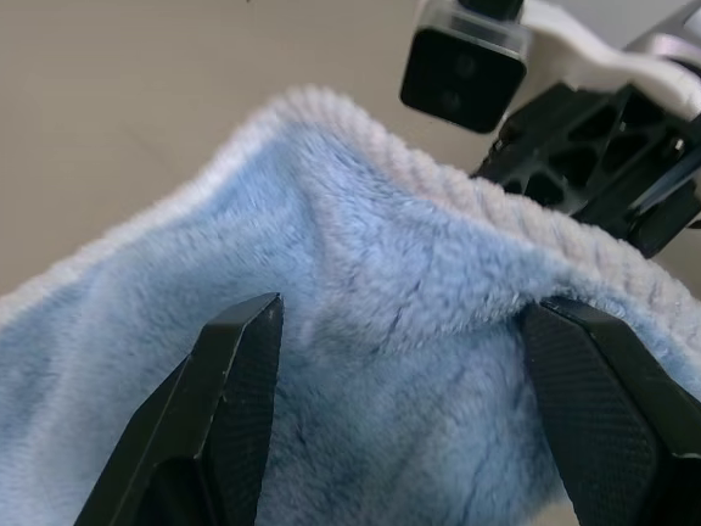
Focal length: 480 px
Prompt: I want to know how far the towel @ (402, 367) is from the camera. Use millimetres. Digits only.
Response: 96

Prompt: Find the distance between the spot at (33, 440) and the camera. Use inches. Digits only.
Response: 3.9

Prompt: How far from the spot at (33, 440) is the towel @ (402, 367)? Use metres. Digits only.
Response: 0.078

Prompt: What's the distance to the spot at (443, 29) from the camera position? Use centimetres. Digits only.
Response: 14.2

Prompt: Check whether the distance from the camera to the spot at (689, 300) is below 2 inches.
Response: No.

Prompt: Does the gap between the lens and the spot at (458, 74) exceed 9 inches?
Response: No.

